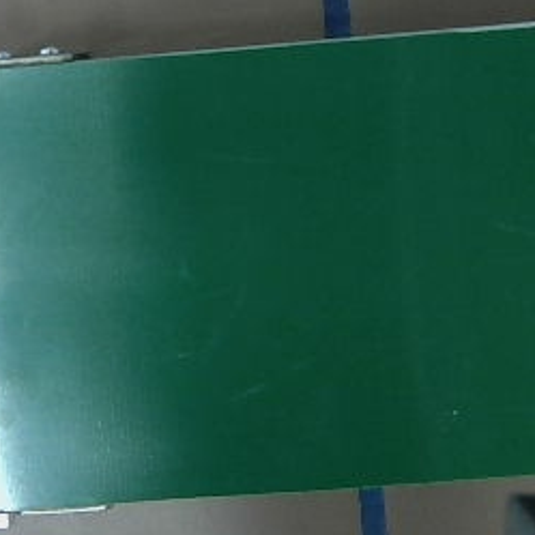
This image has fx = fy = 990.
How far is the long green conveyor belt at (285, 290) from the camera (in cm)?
33.1
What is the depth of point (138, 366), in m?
0.333
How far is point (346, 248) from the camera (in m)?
0.328
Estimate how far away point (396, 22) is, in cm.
38.6
